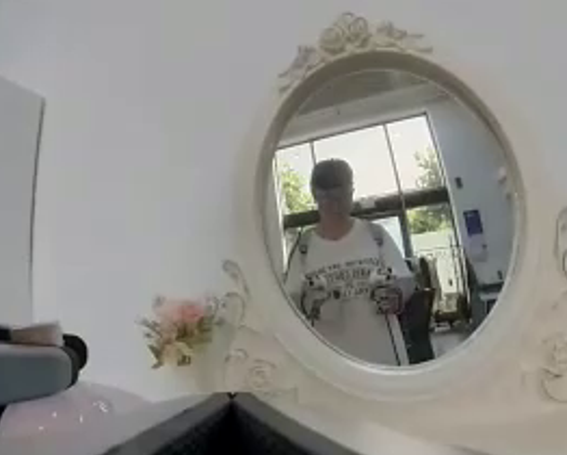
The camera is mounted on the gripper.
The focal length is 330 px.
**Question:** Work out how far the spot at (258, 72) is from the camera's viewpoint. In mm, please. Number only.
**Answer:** 696

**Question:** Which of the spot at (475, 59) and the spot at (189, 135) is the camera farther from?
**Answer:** spot at (189, 135)

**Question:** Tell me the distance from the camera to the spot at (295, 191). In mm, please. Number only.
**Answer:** 654

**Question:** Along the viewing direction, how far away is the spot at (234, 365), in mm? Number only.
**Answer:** 598

